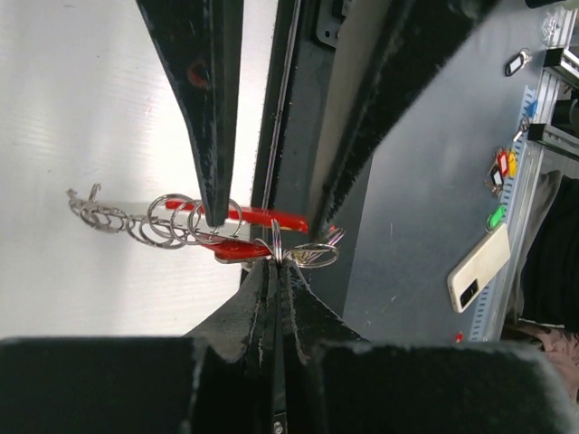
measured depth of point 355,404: 3.0 centimetres
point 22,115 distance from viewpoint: 26.8 centimetres
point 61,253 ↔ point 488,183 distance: 61.1 centimetres
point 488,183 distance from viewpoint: 64.0 centimetres
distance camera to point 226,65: 8.6 centimetres
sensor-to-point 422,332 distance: 61.0 centimetres
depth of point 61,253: 29.9 centimetres
